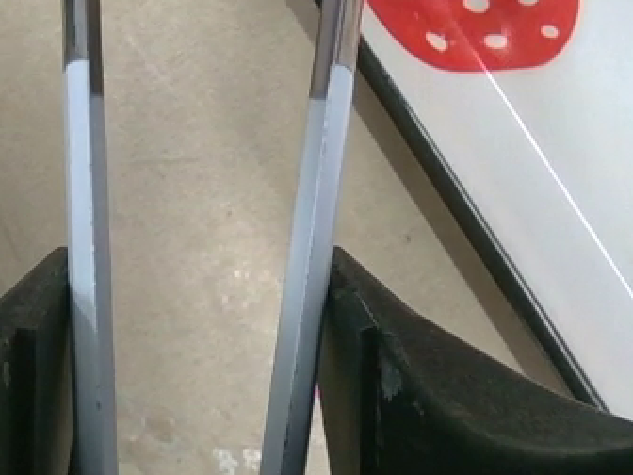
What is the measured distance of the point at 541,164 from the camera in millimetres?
199

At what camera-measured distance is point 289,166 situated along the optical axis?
0.694 feet

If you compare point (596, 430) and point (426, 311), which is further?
point (426, 311)

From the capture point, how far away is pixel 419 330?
106 mm

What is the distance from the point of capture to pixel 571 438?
70mm

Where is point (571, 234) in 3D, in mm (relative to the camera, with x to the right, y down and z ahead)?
(59, -1, 201)

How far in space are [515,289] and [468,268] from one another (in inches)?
0.53

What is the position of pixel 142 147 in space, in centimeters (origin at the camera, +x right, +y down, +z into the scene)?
(-4.8, -2.4, 21.7)

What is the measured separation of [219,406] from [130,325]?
33 millimetres

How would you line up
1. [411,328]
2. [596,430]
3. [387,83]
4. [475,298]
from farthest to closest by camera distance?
[475,298]
[387,83]
[411,328]
[596,430]

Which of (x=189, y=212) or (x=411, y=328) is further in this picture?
(x=189, y=212)

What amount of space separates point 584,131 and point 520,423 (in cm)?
13.5

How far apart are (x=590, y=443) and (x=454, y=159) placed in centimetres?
13.9

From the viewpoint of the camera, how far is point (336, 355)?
12.4cm

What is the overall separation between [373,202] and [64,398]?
0.358 ft

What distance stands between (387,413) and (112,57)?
0.15 metres

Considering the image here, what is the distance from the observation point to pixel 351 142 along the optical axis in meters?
0.21

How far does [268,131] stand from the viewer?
21.0 cm

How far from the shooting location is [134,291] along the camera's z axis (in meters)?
0.23

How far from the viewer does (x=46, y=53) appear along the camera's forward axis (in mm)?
215

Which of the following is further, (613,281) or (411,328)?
(613,281)

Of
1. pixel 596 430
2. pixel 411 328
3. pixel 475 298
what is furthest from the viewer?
pixel 475 298

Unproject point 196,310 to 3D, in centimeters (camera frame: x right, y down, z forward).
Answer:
(-3.3, 2.0, 22.3)
